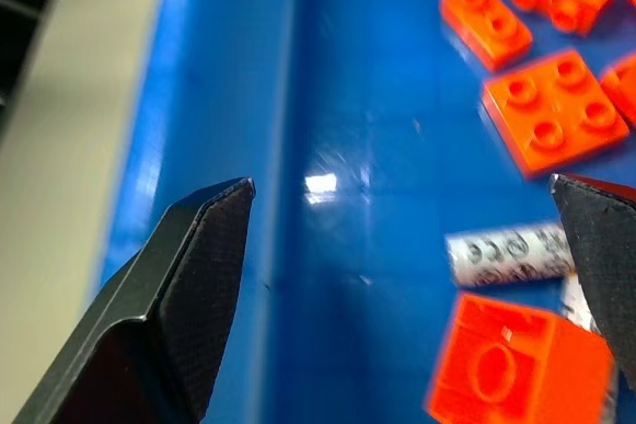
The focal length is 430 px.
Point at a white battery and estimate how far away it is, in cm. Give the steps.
Position in the image: (524, 253)
Opposite edges: (507, 229), (513, 282)
Size in the image = sqrt((513 - 507)**2 + (282 - 229)**2) = 53 px
Real size ~ 1.4 cm
Depth = focal length * real size / size in the image = 430 * 1.4 / 53 = 11.4 cm
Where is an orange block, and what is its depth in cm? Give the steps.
Position in the image: (550, 109)
Opposite edges: (501, 134), (602, 91)
Size in the image = sqrt((602 - 501)**2 + (134 - 91)**2) = 110 px
Real size ~ 3.1 cm
Depth = focal length * real size / size in the image = 430 * 3.1 / 110 = 12.1 cm
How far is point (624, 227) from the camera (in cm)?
7.5
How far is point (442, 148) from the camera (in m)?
0.14
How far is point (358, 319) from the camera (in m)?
0.12
